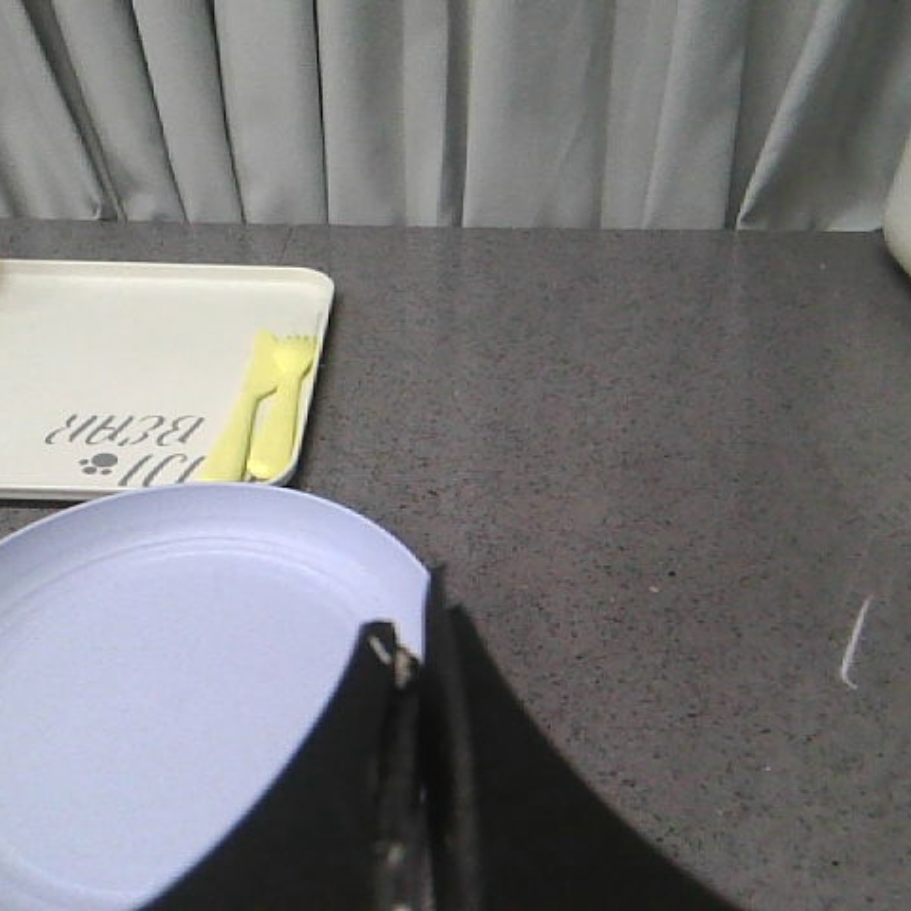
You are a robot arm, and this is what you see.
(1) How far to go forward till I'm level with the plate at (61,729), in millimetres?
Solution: Still 206 mm.
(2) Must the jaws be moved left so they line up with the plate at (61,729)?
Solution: yep
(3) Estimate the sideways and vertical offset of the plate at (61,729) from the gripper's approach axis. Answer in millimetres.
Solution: You'd move 137 mm left and 167 mm down.
